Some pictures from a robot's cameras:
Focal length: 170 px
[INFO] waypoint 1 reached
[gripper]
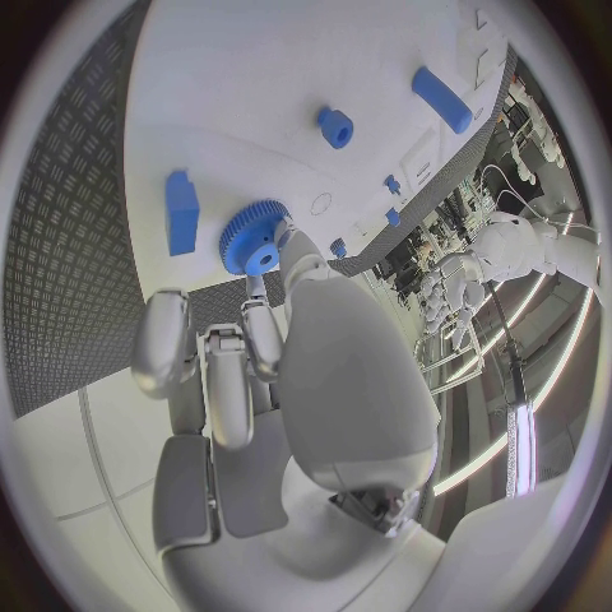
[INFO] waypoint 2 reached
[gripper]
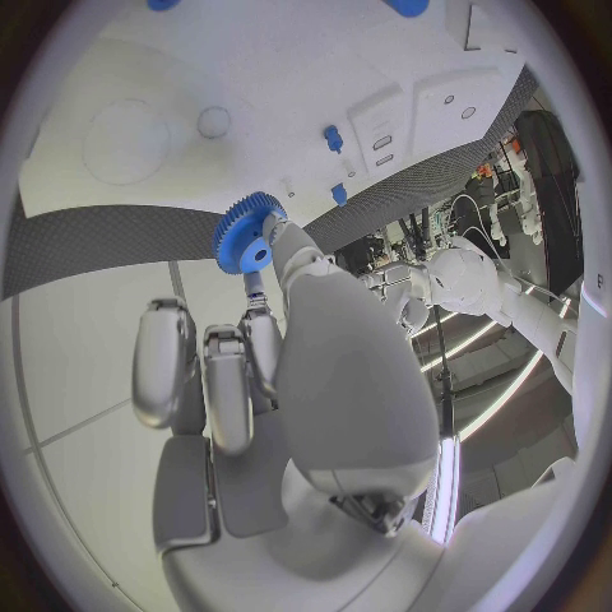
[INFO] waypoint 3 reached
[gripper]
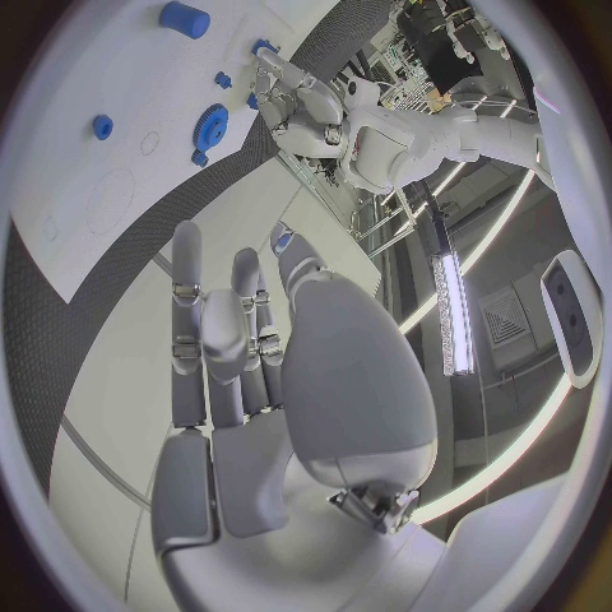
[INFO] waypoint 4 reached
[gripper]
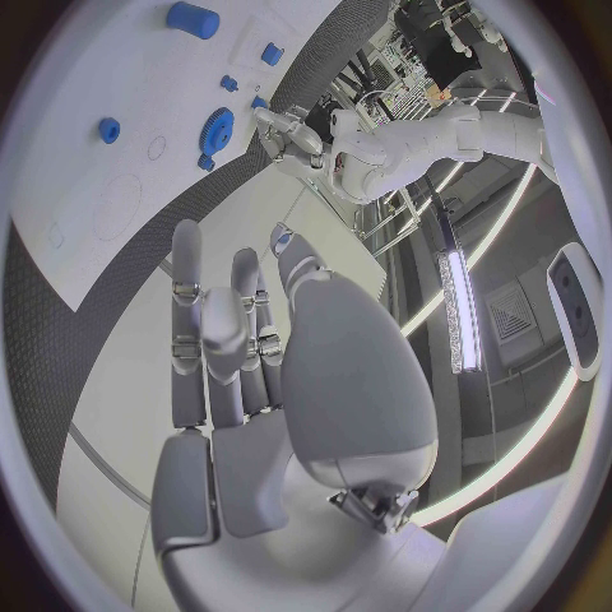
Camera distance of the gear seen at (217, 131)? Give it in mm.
174
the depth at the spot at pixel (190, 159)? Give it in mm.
183
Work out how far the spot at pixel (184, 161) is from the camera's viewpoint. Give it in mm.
172
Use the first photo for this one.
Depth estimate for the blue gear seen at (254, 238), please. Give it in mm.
112
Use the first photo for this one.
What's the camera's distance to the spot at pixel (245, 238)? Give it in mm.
109
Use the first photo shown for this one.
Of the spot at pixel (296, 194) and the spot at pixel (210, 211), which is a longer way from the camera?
spot at pixel (296, 194)
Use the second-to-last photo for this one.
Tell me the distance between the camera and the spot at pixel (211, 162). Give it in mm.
269
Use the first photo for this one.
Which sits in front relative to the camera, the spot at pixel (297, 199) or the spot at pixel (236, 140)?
spot at pixel (236, 140)
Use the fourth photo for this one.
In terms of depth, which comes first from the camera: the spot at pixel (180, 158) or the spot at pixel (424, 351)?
spot at pixel (180, 158)
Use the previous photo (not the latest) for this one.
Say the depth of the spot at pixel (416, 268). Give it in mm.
2467
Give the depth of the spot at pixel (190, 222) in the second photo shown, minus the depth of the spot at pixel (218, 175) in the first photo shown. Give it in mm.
119
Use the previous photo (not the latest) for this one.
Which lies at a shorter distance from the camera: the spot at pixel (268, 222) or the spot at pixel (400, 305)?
spot at pixel (268, 222)
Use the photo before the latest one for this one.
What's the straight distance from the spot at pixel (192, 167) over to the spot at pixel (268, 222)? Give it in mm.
1148
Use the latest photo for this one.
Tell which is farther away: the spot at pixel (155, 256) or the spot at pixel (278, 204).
spot at pixel (278, 204)
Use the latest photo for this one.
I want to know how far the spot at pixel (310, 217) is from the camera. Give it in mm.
1365
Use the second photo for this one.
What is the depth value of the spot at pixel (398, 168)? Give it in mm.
218
